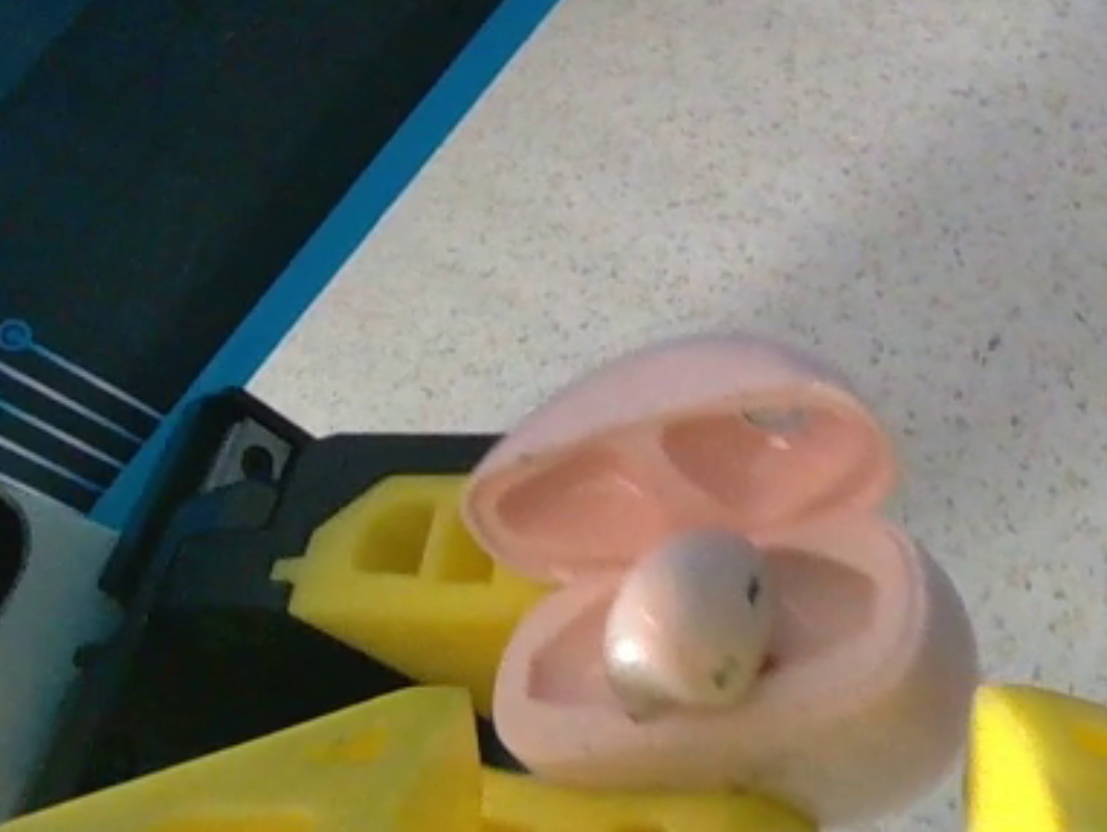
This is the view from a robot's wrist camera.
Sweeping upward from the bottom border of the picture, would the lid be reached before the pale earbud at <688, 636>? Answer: no
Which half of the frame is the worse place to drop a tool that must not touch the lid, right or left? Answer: right
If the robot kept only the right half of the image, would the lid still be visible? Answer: yes
